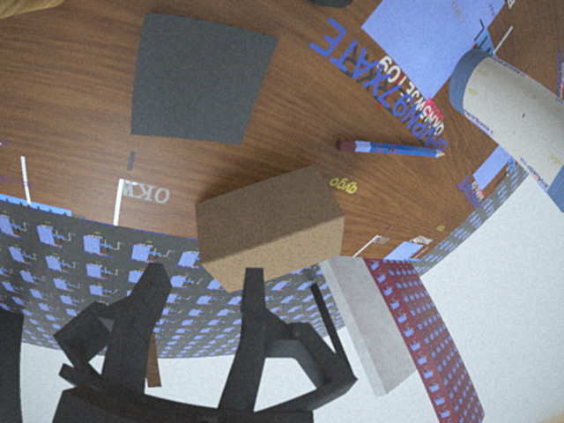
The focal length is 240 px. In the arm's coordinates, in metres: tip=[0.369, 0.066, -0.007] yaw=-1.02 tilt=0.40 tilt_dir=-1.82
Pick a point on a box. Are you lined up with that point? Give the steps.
Box: at (270, 227)
Where the gripper would land: (196, 191)
Error right in the picture ≈ 0.036 m
Error up in the picture ≈ -0.002 m
Picture right, in the arm's axes = (cos(yaw), sin(yaw)) = (cos(-1.02), sin(-1.02)) = (0.523, -0.852)
Picture up, in the arm's axes = (-sin(yaw), cos(yaw)) = (0.852, 0.523)
Move = error right × picture right + error up × picture up = 0.036 × (0.523, -0.852) + (-0.002) × (0.852, 0.523) = (0.017, -0.032) m
Goal = tip + move = (0.369, 0.066) + (0.017, -0.032) = (0.386, 0.034) m
Length of the move = √(0.017² + (-0.032)²) = 0.036 m
Lined up (within 0.02 m)? 0.036 ≥ 0.02, so no
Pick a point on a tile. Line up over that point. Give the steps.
Tile: at (197, 78)
Where the gripper would land: (196, 191)
Error right in the picture ≈ 0.015 m
Error up in the picture ≈ 0.070 m
Picture right, in the arm's axes = (cos(yaw), sin(yaw)) = (cos(-1.02), sin(-1.02)) = (0.523, -0.852)
Picture up, in the arm's axes = (-sin(yaw), cos(yaw)) = (0.852, 0.523)
Move = error right × picture right + error up × picture up = 0.015 × (0.523, -0.852) + 0.070 × (0.852, 0.523) = (0.067, 0.024) m
Goal = tip + move = (0.369, 0.066) + (0.067, 0.024) = (0.436, 0.090) m
Length of the move = √(0.067² + 0.024²) = 0.071 m
Lined up before moving (within 0.02 m)? 0.071 ≥ 0.02, so no
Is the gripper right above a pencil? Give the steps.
Pencil: at (384, 148)
Where the gripper would land: (196, 191)
Error right in the picture ≈ 0.124 m
Error up in the picture ≈ 0.014 m
Picture right, in the arm's axes = (cos(yaw), sin(yaw)) = (cos(-1.02), sin(-1.02)) = (0.523, -0.852)
Picture up, in the arm's axes = (-sin(yaw), cos(yaw)) = (0.852, 0.523)
Move = error right × picture right + error up × picture up = 0.124 × (0.523, -0.852) + 0.014 × (0.852, 0.523) = (0.077, -0.098) m
Goal = tip + move = (0.369, 0.066) + (0.077, -0.098) = (0.446, -0.032) m
Length of the move = √(0.077² + (-0.098)²) = 0.125 m
Lined up (within 0.02 m)? 0.125 ≥ 0.02, so no
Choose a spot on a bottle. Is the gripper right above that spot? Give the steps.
Bottle: at (514, 115)
Where the gripper would land: (196, 191)
Error right in the picture ≈ 0.179 m
Error up in the picture ≈ 0.071 m
Picture right, in the arm's axes = (cos(yaw), sin(yaw)) = (cos(-1.02), sin(-1.02)) = (0.523, -0.852)
Picture up, in the arm's axes = (-sin(yaw), cos(yaw)) = (0.852, 0.523)
Move = error right × picture right + error up × picture up = 0.179 × (0.523, -0.852) + 0.071 × (0.852, 0.523) = (0.154, -0.115) m
Goal = tip + move = (0.369, 0.066) + (0.154, -0.115) = (0.523, -0.049) m
Length of the move = √(0.154² + (-0.115)²) = 0.192 m
Lined up (within 0.02 m)? 0.192 ≥ 0.02, so no
